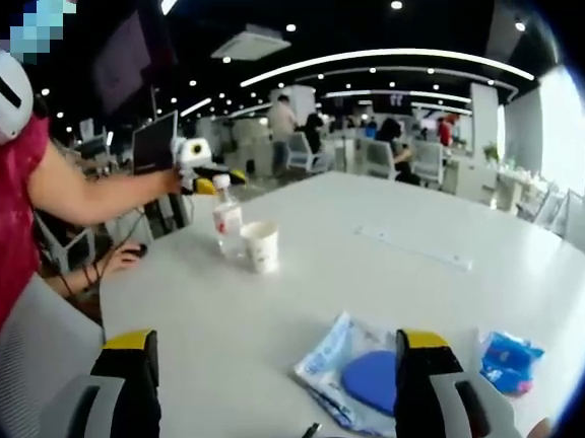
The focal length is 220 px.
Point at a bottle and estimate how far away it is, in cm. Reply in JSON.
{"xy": [226, 213], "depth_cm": 41.1}
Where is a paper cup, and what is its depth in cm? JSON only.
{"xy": [263, 240], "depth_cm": 37.1}
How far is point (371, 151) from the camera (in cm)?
208.7
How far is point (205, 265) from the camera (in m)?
0.454
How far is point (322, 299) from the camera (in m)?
0.331
